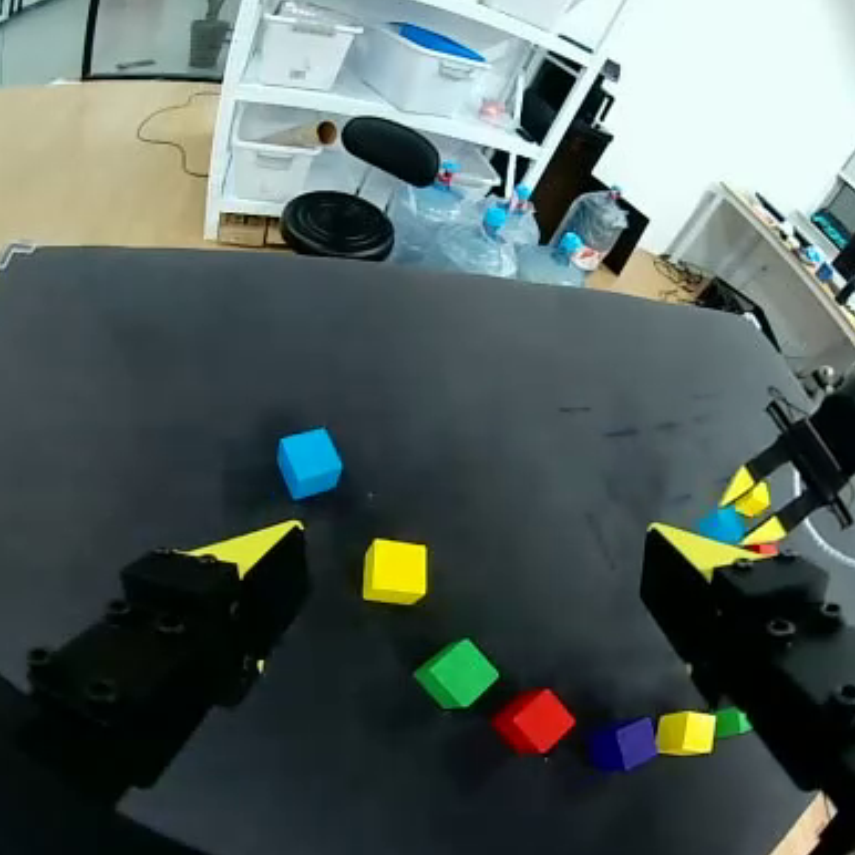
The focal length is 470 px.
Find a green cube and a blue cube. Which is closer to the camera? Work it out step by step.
Green cube: pixel (459, 672), depth ≈ 20.7 cm
Blue cube: pixel (311, 466), depth ≈ 25.6 cm
Depths: 20.7 < 25.6
Closer: green cube
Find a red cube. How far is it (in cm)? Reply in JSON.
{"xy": [532, 720], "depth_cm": 19.8}
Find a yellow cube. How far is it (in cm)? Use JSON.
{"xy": [395, 565], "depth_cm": 23.7}
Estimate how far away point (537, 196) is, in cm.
193.2
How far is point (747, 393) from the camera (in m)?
0.623
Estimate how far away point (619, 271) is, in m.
2.442
